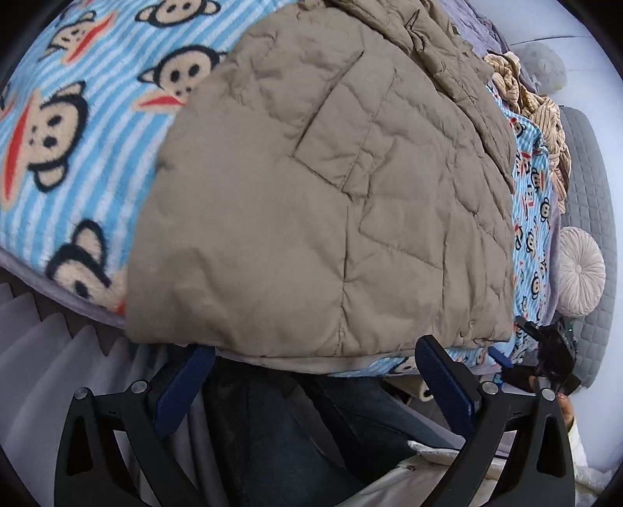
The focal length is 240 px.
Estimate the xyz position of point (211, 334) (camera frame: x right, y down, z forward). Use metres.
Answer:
(-0.045, 0.030, 0.096)

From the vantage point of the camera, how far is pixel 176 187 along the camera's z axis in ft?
0.294

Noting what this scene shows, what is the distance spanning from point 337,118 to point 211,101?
77mm

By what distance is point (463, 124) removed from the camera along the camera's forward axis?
0.766ft

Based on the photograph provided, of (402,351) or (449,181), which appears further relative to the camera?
(449,181)

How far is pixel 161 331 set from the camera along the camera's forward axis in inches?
3.39

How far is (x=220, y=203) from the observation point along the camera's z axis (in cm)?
10.0

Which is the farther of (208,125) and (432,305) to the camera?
(432,305)

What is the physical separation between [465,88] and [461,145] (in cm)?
14.5

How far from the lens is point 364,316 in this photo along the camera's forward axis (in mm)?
138

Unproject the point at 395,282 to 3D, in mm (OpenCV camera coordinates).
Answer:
(53, 10, 150)

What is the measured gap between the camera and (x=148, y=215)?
0.278ft

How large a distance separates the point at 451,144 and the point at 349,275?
0.587 ft

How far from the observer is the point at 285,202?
0.384ft

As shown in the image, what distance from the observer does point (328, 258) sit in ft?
0.420

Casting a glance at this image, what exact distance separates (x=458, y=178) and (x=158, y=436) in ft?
0.888

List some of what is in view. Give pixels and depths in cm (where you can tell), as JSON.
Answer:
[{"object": "tan quilted jacket", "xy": [312, 202], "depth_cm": 12.5}, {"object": "beige knitted garment", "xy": [534, 113]}, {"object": "round cushion", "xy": [580, 269]}, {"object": "blue striped monkey-print blanket", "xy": [74, 128]}]

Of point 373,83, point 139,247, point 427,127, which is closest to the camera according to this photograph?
point 139,247
